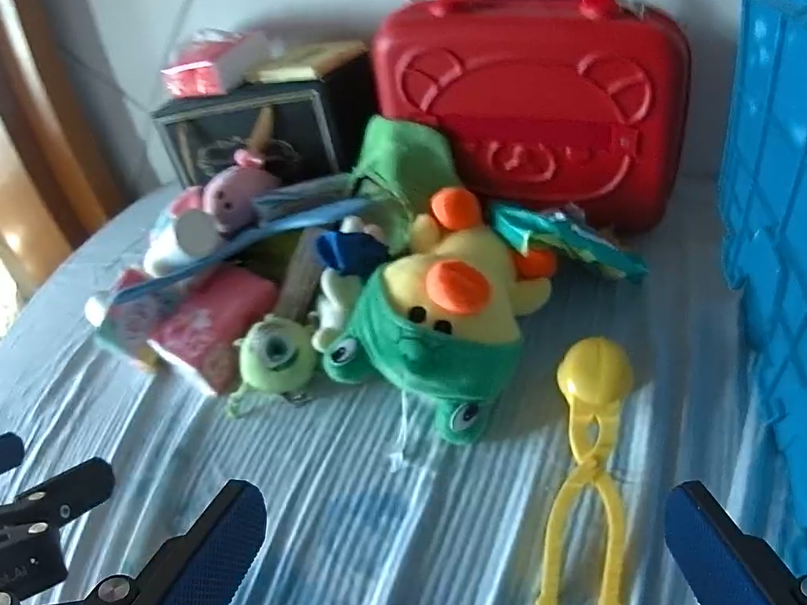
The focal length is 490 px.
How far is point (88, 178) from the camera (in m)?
0.636
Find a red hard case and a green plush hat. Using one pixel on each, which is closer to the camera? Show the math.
Red hard case: pixel (555, 98), depth ~ 37.1 cm
Green plush hat: pixel (442, 368), depth ~ 32.2 cm
Compare the depths: 32.2 < 37.1
Answer: green plush hat
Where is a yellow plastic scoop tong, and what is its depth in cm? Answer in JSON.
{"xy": [594, 371], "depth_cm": 32.8}
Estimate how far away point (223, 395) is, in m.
0.406
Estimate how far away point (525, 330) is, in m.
0.419
